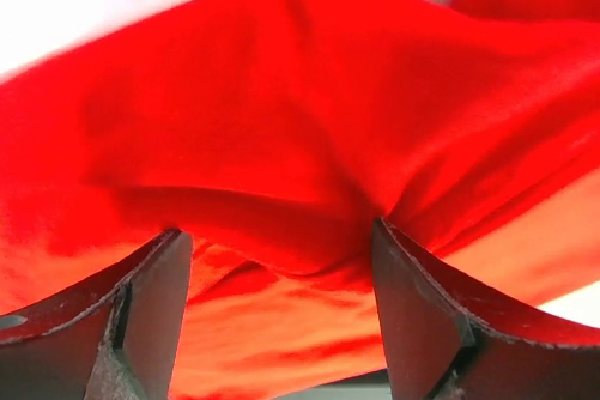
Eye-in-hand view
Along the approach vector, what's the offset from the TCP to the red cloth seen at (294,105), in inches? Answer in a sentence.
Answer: Along where the gripper points, the separation between its tips and the red cloth seen at (294,105) is 0.3 in.
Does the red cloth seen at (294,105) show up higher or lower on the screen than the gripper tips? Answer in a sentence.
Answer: In the picture, the red cloth seen at (294,105) appears higher than the gripper tips.
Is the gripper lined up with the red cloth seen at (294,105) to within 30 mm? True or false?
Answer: False
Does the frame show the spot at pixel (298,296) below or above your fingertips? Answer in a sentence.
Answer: In the frame, the spot at pixel (298,296) is below the fingertips.
